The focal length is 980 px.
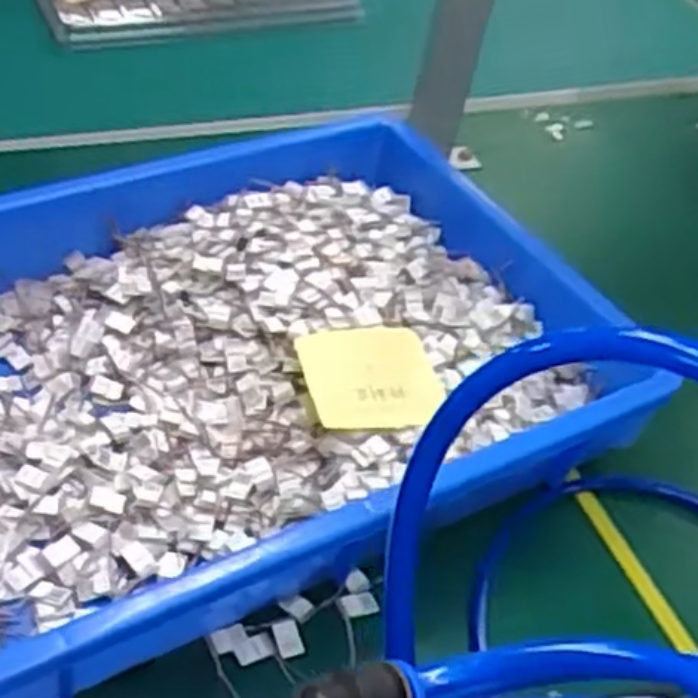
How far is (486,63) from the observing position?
1458mm

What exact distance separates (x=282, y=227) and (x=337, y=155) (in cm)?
8.7

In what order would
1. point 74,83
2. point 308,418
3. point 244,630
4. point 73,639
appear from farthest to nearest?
point 74,83, point 308,418, point 244,630, point 73,639

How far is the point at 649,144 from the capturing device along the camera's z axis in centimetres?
92.6

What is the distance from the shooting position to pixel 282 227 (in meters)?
0.637

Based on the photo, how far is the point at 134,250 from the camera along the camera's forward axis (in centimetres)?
61.6

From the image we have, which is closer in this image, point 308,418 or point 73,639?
point 73,639

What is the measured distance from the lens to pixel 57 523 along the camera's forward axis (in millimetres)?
489

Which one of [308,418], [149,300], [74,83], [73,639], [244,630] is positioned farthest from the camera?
[74,83]

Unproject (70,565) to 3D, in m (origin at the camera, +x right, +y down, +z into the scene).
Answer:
(-0.140, 0.108, 0.477)

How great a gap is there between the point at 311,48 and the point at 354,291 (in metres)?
0.421

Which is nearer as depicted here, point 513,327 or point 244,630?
point 244,630

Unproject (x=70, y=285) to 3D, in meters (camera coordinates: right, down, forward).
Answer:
(-0.174, -0.040, 0.602)

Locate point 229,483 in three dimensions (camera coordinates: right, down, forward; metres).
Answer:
(-0.064, 0.072, 0.520)

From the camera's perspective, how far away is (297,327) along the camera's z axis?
57.5cm

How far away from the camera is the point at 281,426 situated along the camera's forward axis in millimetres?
545

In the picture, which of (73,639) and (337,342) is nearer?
(73,639)

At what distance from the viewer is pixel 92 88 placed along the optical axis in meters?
1.348

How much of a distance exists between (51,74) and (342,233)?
34.39 inches

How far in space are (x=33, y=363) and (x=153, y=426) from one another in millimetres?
89

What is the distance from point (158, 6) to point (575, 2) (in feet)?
2.187

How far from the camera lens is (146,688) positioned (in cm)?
45.5
